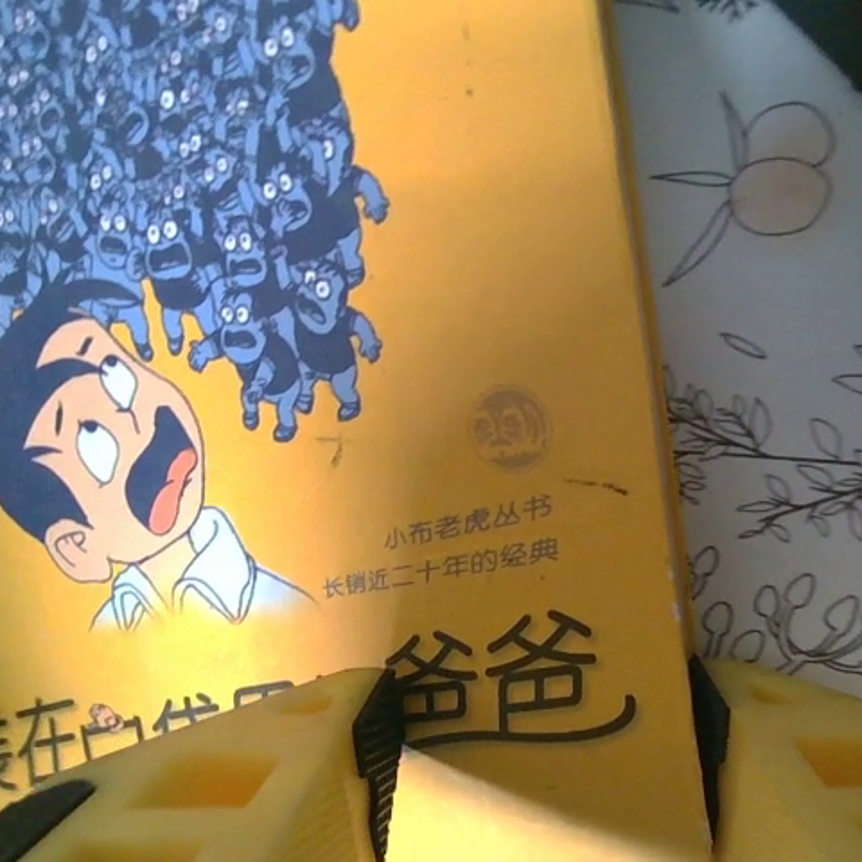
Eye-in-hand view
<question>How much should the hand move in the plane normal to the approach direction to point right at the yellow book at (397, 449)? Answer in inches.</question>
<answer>It's 0.7 inches left and 1.2 inches up in the gripper's frame.</answer>
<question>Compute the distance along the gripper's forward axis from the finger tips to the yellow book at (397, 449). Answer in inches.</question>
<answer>Something like 0.5 inches.</answer>
